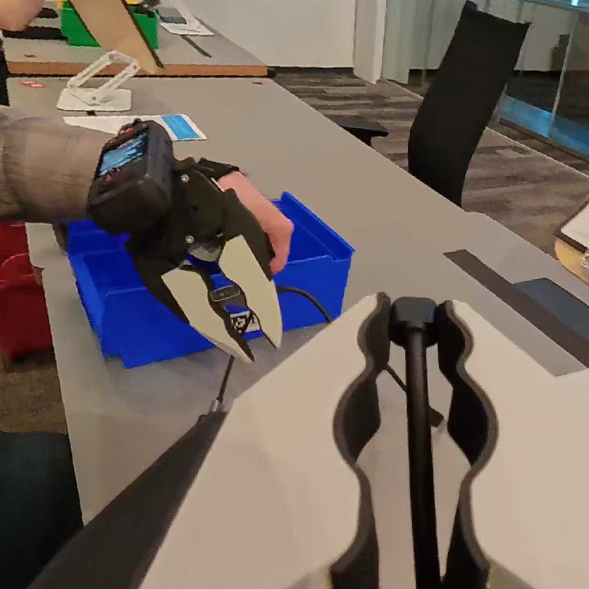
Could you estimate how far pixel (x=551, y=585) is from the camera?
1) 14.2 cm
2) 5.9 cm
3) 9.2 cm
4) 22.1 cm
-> 2)
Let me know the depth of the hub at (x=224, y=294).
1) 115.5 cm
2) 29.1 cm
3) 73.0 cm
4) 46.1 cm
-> 4)
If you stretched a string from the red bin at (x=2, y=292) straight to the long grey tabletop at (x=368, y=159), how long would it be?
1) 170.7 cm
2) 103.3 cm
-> 2)
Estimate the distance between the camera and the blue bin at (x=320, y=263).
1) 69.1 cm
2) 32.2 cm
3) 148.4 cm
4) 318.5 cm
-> 1)
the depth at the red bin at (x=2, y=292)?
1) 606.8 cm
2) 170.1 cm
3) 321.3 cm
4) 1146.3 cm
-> 2)
